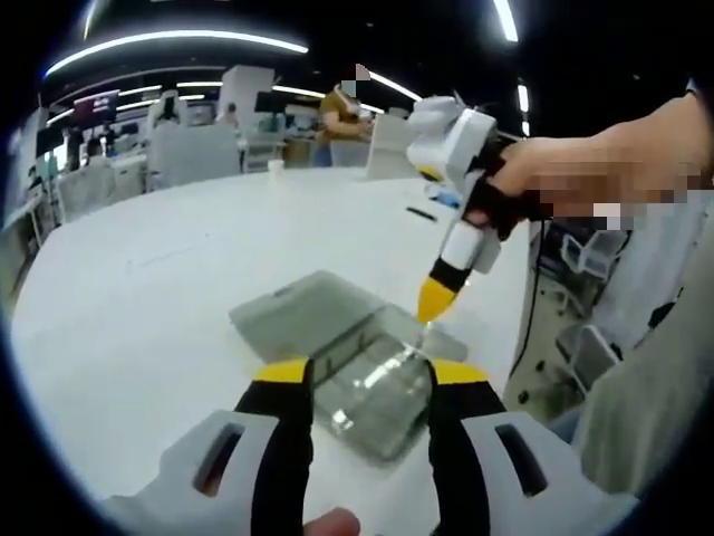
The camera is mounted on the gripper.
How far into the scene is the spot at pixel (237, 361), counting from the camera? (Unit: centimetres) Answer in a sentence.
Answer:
Seen from the camera, the spot at pixel (237, 361) lies at a depth of 22.3 centimetres.
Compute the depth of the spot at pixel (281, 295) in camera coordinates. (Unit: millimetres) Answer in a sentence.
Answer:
Seen from the camera, the spot at pixel (281, 295) lies at a depth of 302 millimetres.
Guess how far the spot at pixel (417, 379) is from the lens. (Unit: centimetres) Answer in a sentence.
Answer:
Looking through the camera, the spot at pixel (417, 379) is about 25.1 centimetres away.
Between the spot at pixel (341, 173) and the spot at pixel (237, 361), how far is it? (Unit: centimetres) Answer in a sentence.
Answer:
The spot at pixel (237, 361) and the spot at pixel (341, 173) sit about 118.1 centimetres from each other.
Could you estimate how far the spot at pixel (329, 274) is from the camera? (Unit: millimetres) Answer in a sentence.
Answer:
Measured from the camera, the spot at pixel (329, 274) is 359 millimetres away.
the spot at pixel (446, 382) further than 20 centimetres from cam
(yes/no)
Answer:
no
